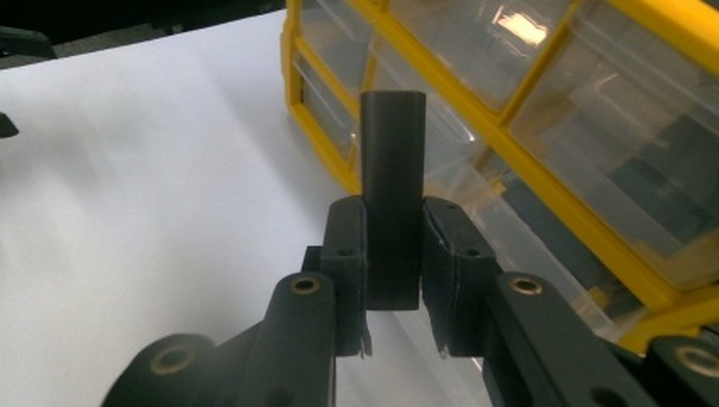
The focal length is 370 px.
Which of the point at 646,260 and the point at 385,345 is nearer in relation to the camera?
the point at 646,260

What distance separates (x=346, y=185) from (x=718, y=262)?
0.311m

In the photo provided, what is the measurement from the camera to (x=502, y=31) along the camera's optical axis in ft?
0.630

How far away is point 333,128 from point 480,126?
0.222m

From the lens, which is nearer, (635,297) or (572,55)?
(572,55)

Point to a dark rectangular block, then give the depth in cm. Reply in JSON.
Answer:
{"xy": [392, 182], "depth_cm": 9.6}

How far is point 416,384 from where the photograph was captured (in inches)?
13.04

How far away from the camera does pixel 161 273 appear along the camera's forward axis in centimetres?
35.5

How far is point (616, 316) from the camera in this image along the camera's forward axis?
0.189 meters

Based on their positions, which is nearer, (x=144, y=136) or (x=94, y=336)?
(x=94, y=336)

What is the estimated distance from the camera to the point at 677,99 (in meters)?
0.134

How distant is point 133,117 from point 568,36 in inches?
18.42

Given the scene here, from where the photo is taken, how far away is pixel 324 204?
41.8 cm

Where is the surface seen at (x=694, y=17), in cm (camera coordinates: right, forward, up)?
(11.2, 12.3, 6.2)

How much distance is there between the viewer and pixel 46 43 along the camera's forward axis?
33.2cm

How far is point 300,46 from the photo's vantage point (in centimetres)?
37.9

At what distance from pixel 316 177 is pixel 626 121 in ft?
1.065

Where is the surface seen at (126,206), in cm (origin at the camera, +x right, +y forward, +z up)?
(-24.5, 38.6, -0.3)
